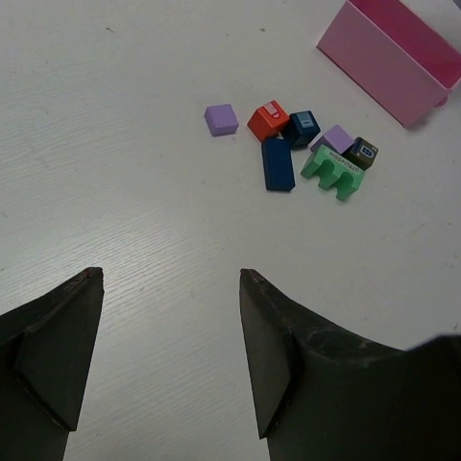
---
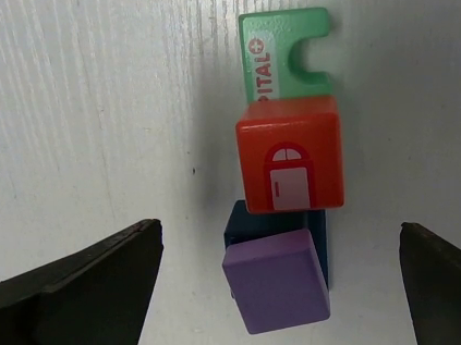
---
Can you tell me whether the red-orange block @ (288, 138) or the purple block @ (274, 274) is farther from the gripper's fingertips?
red-orange block

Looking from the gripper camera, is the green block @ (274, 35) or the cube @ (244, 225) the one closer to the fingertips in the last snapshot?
cube

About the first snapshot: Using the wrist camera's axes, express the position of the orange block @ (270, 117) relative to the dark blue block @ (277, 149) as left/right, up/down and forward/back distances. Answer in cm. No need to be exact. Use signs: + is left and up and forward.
1, 3, -1

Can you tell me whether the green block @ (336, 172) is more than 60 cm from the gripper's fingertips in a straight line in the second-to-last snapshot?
No.

